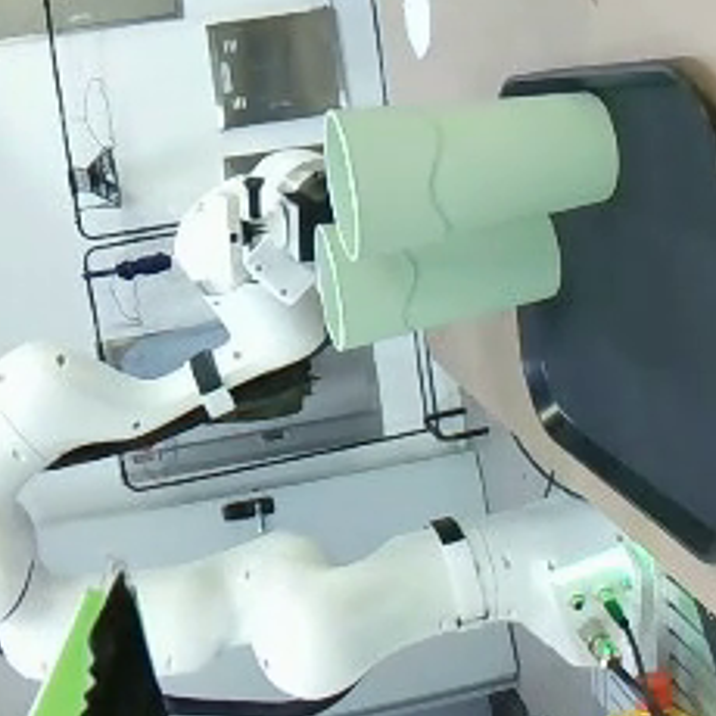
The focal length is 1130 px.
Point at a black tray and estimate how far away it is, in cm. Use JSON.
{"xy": [633, 356], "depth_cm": 66.2}
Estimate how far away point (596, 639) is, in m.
1.09
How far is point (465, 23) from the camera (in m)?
0.91
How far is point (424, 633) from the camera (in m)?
1.08
